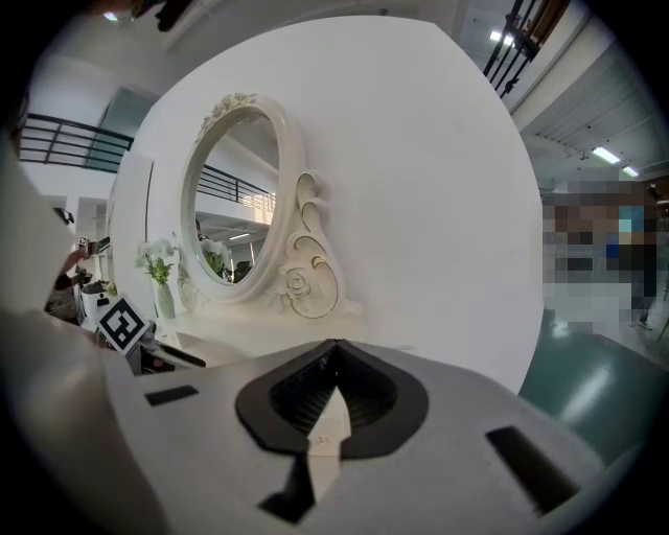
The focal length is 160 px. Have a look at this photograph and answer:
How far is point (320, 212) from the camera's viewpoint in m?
0.328

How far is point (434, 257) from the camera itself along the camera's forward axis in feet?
0.996

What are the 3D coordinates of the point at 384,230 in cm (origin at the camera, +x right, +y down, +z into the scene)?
(10.2, -7.0, 32.6)

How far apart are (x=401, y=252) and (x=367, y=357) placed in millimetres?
281

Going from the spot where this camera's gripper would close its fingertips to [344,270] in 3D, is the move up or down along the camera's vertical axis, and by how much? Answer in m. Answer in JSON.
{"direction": "up", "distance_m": 0.037}

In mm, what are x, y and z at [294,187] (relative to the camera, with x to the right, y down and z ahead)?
(-87, -156, 301)

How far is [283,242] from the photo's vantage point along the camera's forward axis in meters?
0.322

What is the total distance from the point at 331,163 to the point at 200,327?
1.834ft

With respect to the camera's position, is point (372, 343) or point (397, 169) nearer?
point (397, 169)

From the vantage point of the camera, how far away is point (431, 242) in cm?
30.3

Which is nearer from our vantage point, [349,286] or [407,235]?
[407,235]

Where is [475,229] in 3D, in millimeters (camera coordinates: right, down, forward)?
(304, -74, 276)

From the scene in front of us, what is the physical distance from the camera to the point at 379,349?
0.293 ft

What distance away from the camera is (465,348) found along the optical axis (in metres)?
0.292

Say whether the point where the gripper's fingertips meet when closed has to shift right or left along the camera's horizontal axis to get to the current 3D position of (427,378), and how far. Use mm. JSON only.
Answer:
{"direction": "right", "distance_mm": 48}

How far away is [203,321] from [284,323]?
303 millimetres

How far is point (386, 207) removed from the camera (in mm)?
321

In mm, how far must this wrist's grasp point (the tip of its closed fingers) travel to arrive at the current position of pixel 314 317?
230

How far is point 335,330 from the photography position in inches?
12.32

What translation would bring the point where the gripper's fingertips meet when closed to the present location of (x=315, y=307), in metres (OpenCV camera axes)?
(-0.038, 0.041, 0.216)

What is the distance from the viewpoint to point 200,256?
1.485 ft

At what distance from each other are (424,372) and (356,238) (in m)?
0.300

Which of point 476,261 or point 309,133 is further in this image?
point 309,133

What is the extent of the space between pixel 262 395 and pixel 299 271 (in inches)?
10.86

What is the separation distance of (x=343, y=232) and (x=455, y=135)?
0.373 meters
